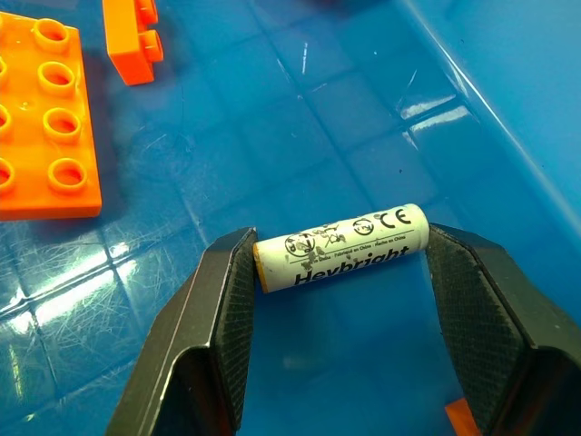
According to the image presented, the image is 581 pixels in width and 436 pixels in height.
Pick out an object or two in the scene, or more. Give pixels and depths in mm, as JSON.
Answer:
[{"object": "battery", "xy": [339, 246], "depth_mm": 97}]

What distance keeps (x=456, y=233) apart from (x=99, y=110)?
11.4 cm

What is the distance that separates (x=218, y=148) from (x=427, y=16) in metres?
0.091

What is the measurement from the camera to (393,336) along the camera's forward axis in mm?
101

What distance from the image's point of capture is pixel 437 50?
130 millimetres

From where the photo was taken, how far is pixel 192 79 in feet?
0.404

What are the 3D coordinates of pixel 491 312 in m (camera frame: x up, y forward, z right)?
(-0.018, 0.067, 0.039)

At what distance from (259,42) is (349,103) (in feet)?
0.132

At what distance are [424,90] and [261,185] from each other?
0.067 meters

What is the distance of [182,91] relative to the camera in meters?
0.121

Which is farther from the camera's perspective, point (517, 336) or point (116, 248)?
point (116, 248)

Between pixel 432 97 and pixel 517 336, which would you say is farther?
pixel 432 97

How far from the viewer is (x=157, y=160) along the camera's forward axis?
0.113m

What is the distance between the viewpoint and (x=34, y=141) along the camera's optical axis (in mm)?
93

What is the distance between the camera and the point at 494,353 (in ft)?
0.216

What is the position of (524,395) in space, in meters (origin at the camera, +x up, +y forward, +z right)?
(-0.031, 0.061, 0.041)

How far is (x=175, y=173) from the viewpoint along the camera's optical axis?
11.2 centimetres
